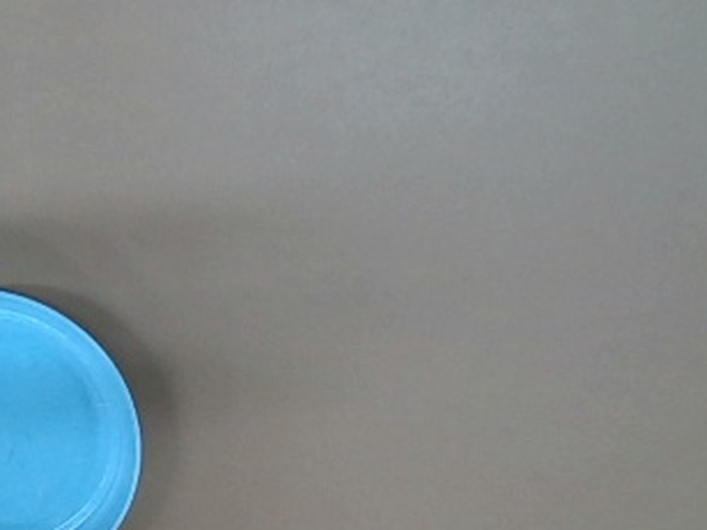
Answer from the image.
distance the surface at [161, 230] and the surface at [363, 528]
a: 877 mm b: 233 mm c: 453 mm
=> b
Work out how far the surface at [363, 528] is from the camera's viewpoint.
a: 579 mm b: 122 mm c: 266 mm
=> a
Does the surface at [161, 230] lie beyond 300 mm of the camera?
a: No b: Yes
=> b
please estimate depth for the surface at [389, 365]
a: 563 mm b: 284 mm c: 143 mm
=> a
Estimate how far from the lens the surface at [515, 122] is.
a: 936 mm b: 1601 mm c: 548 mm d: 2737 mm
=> c
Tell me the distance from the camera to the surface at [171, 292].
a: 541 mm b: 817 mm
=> a
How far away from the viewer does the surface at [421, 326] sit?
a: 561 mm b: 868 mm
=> a
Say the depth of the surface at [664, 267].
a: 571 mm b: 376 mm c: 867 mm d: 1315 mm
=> a
